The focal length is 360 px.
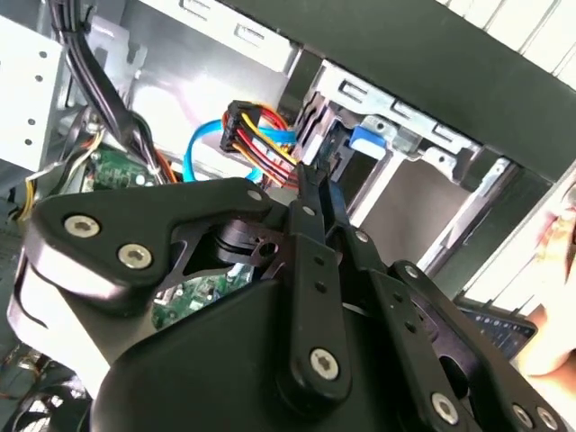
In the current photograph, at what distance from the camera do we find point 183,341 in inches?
2.54

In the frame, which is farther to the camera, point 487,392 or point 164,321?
point 164,321

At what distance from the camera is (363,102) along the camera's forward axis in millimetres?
149

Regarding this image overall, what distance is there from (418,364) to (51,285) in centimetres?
7.5

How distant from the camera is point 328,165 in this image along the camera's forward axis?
0.181 meters

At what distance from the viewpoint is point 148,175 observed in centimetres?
31.9

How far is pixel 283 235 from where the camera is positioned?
10.7cm

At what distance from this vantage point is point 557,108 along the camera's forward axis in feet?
0.485

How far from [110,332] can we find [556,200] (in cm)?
42.9

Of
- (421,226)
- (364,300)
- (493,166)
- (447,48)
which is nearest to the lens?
(364,300)

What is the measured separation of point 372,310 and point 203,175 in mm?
272

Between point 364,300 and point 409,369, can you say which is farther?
point 364,300

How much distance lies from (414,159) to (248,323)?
0.129 meters

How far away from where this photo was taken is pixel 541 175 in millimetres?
161

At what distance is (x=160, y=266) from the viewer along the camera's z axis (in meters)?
0.072

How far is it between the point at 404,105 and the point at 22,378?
42.7cm

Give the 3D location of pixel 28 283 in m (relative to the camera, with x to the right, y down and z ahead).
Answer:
(-0.053, 0.014, 0.072)

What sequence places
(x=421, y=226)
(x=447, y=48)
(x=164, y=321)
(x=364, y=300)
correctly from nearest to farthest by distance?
(x=364, y=300), (x=447, y=48), (x=421, y=226), (x=164, y=321)

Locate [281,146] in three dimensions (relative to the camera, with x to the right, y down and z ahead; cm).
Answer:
(-0.3, -4.1, 21.6)

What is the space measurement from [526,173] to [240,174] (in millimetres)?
235

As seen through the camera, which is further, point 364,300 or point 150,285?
point 364,300

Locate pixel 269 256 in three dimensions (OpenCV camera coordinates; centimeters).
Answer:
(-0.6, 1.4, 11.4)

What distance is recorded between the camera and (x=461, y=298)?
0.416 metres
